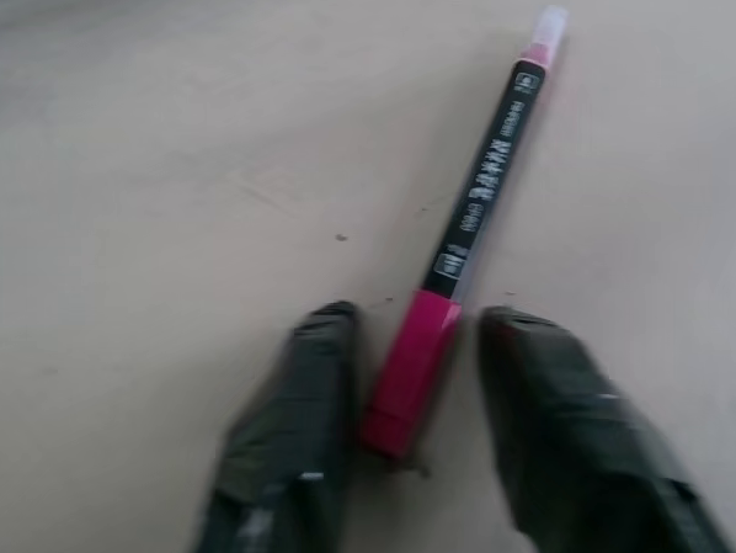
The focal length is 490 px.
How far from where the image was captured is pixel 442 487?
83mm

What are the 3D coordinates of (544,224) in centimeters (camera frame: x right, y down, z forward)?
(3.9, -1.2, 10.9)

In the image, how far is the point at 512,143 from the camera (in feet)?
0.360

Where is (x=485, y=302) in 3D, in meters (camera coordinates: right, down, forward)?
(0.024, 0.005, 0.100)

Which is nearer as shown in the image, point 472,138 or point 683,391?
point 683,391

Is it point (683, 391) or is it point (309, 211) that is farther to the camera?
point (309, 211)

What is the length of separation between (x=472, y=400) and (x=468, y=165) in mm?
56

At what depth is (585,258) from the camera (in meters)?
0.105

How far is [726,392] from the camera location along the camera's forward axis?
0.090 metres

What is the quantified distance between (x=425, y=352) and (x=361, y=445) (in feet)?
0.066

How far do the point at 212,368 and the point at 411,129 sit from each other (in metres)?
0.074

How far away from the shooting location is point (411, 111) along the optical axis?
0.405ft

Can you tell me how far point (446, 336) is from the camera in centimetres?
9.3

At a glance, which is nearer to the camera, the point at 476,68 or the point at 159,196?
the point at 159,196

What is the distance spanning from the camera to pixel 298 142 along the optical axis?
119 millimetres

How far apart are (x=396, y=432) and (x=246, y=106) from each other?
0.089m

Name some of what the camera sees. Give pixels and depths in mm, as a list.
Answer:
- thin black pen [467, 250]: 99 mm

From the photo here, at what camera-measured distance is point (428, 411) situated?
0.091 metres
